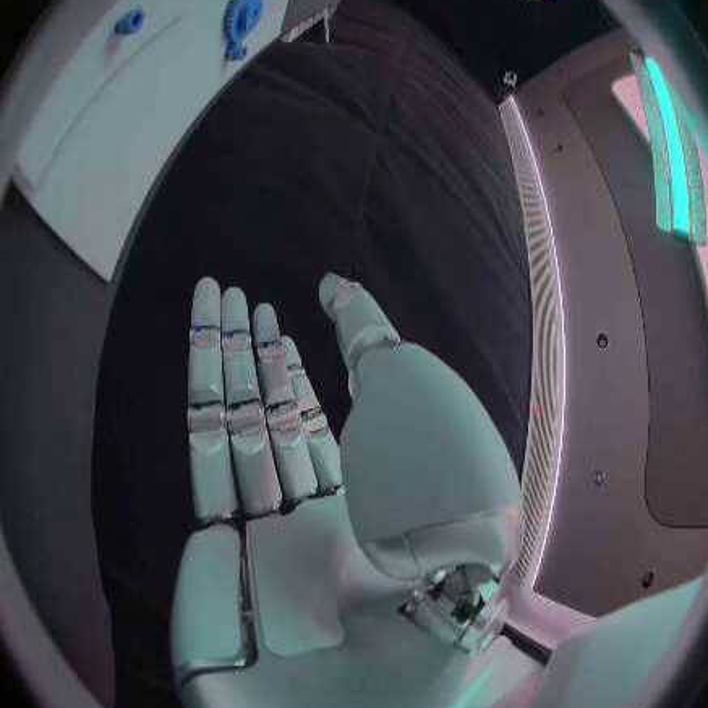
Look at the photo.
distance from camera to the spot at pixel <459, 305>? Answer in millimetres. Estimated at 853 millimetres.
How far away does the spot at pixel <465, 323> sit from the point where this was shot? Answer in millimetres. I'd say 866 millimetres.
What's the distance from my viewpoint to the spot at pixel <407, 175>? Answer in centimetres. 76.4 centimetres, roughly.
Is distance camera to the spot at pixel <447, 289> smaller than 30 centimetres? no
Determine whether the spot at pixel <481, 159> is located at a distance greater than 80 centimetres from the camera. yes
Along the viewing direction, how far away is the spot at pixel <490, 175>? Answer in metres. Depth: 1.200 metres.
